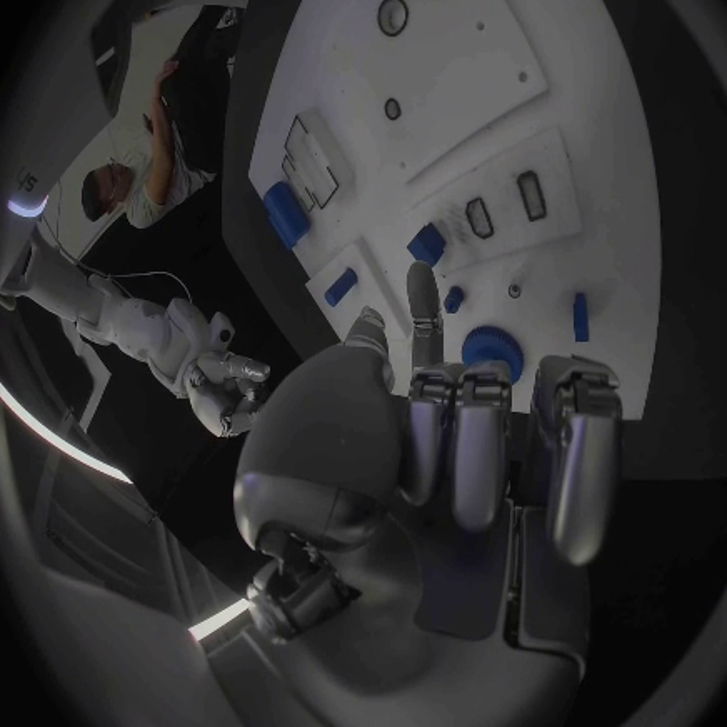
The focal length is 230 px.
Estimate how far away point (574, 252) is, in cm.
11.9
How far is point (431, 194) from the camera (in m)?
0.156
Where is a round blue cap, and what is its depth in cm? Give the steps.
Position in the image: (491, 352)
Edges: (466, 339), (522, 362)
Size in pixels = √((522 - 466)² + (362 - 339)²) = 61 px
True size ≈ 5.6 cm
Depth = focal length × true size / size in pixels = 230 × 5.6 / 61 = 21.1 cm
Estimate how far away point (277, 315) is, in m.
0.581
